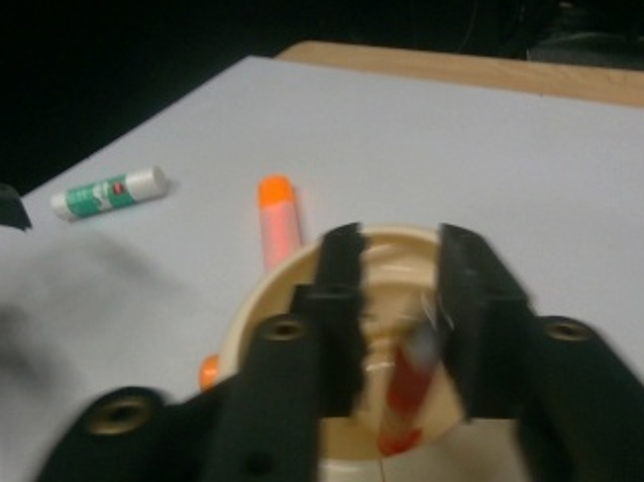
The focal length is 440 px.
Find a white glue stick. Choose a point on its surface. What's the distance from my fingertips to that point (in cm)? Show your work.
Where the fingertips would meet: at (390, 264), depth ≈ 11.2 cm
White glue stick: at (122, 191), depth ≈ 38.2 cm
Forward = object depth - fingertip depth = 38.2 - 11.2 = 27.0 cm
Right of the fingertips ≈ -21.2 cm
Down from the fingertips ≈ -4.8 cm
Total distance = √(forward² + right² + down²) = √(27.0² + (-21.2)² + (-4.8)²) = 34.7 cm
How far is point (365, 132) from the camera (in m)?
0.395
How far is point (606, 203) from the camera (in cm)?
27.4
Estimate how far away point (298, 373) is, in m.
0.060
